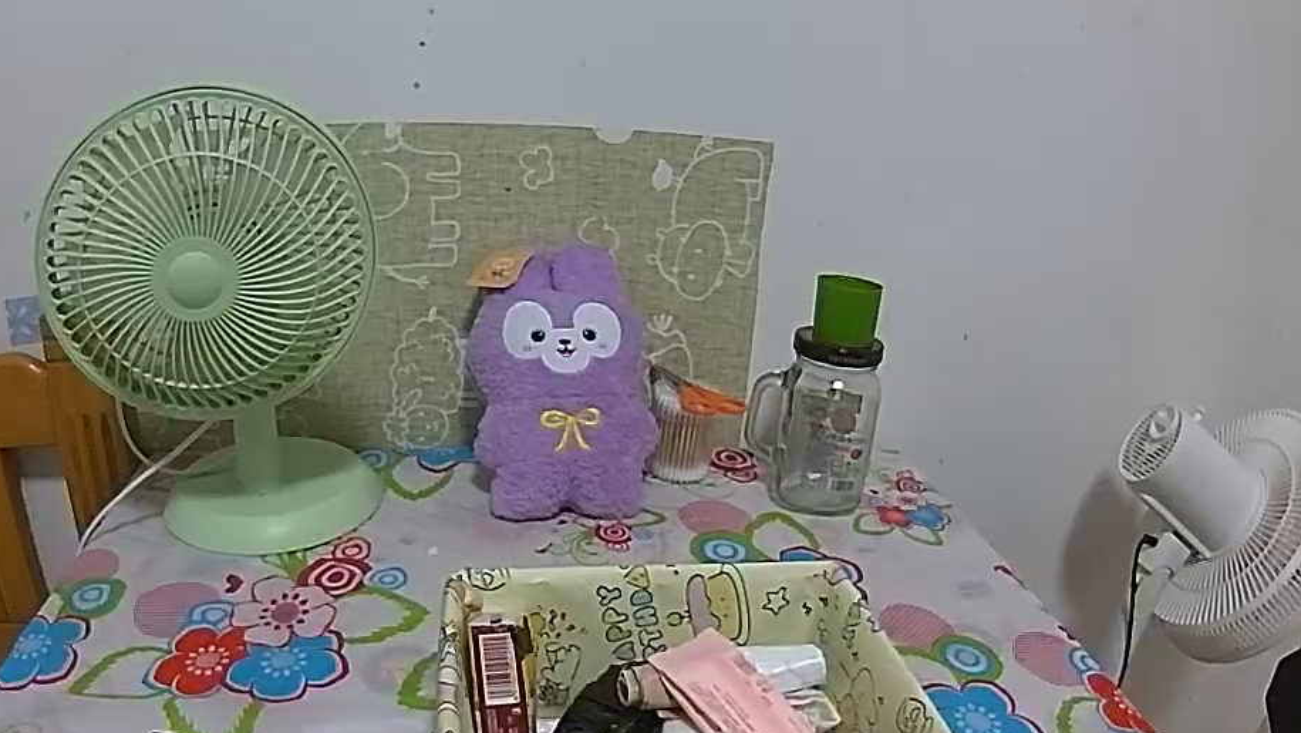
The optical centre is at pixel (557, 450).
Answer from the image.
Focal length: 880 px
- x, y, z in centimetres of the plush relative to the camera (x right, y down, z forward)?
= [-0.5, -6.4, 63.9]
